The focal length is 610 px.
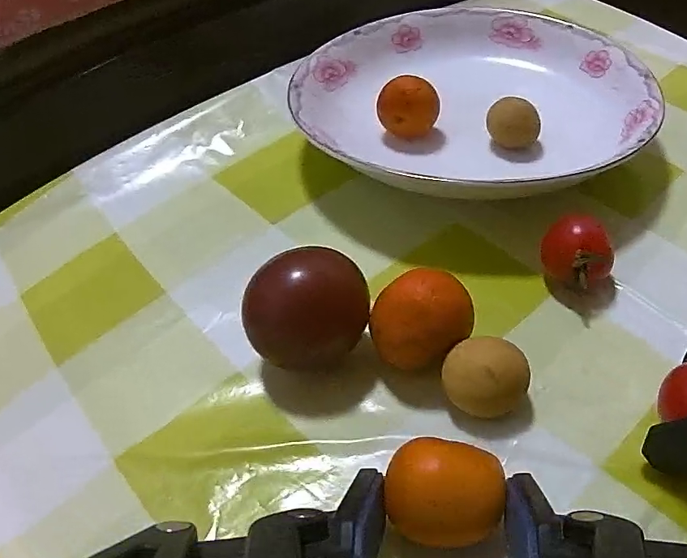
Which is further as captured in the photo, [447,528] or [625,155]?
[625,155]

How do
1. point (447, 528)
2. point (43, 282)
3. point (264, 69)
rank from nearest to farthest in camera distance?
point (447, 528), point (43, 282), point (264, 69)

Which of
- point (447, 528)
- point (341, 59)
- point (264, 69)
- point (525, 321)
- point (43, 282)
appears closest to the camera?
point (447, 528)

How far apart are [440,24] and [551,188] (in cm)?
16.4

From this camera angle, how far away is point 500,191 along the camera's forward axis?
8.71 inches

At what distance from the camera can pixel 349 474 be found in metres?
0.17

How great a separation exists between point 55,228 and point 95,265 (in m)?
0.04

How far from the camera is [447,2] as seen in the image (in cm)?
39.9

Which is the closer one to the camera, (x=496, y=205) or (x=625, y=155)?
(x=625, y=155)

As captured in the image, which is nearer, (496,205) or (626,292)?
(626,292)

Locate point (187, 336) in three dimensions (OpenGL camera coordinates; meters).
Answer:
(-0.059, -0.021, -0.223)

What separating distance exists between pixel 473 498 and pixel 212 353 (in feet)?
0.38

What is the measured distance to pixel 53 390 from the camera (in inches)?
8.29

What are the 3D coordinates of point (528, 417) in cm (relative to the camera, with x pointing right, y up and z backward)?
(5.8, -4.4, -18.1)

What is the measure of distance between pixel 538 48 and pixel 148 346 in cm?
26.4

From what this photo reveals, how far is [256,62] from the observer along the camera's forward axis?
352mm

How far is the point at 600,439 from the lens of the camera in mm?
171

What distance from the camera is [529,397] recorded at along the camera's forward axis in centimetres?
18.6

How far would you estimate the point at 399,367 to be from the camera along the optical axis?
0.628 ft

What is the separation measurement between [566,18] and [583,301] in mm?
270

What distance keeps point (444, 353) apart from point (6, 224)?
24.0cm

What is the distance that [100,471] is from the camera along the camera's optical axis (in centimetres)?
18.4

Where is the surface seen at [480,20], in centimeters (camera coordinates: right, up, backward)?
(7.6, 15.7, -33.2)
